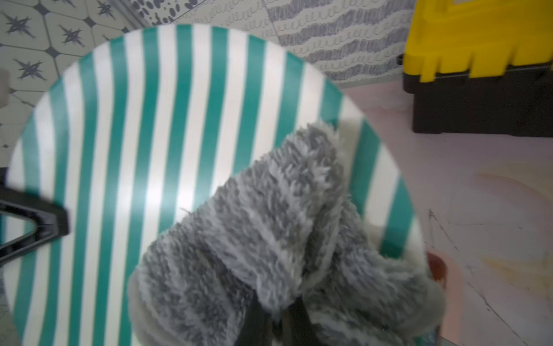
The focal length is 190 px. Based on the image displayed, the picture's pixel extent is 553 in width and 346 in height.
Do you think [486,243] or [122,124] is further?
[486,243]

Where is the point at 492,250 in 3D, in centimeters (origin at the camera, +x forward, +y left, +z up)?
(22.8, -25.8, -8.9)

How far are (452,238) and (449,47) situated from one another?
21.4cm

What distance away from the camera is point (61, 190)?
0.400 ft

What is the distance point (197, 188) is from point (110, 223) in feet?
0.201

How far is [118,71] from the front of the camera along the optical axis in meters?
0.105

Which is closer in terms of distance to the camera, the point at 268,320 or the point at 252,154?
the point at 268,320

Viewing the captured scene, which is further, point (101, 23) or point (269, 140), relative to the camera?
point (101, 23)

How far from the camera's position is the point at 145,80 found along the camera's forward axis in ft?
0.342

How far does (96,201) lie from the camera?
0.387 feet

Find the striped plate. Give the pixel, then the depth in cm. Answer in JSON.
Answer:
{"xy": [164, 120], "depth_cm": 10.6}

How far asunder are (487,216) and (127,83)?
0.391 meters

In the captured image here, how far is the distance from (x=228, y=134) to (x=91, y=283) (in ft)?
0.433

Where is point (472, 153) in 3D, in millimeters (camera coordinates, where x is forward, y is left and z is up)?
(288, -296, 22)

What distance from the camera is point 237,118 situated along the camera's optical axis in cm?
10.0

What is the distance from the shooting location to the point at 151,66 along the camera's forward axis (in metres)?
0.102

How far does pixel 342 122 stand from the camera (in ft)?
0.314

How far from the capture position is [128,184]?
0.114m
